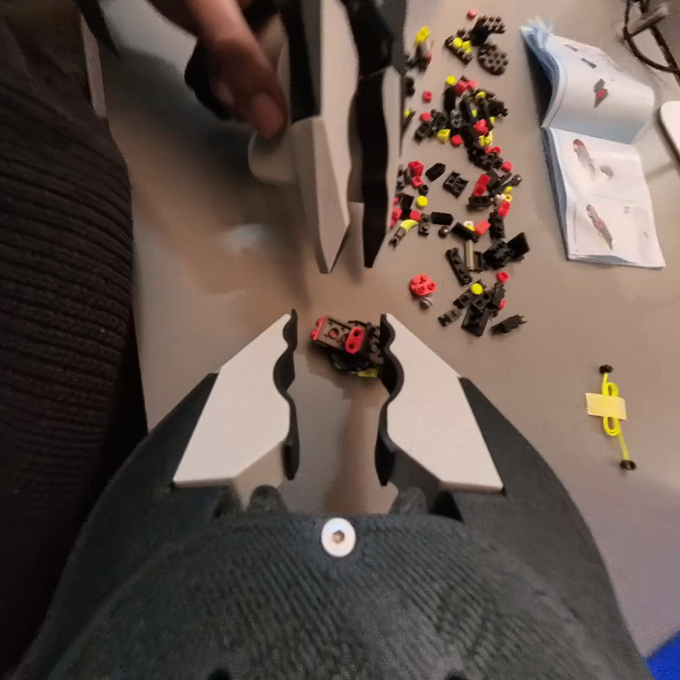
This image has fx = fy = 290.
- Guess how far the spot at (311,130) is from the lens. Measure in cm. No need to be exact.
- Roughly 11 cm.
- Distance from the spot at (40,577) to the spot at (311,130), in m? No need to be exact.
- Roughly 0.22 m.
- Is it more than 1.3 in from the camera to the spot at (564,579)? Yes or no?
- Yes.
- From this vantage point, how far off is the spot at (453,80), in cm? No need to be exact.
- Roughly 25 cm.
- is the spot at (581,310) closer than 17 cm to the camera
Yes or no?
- No.
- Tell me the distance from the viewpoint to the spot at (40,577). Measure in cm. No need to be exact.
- Roughly 13 cm.
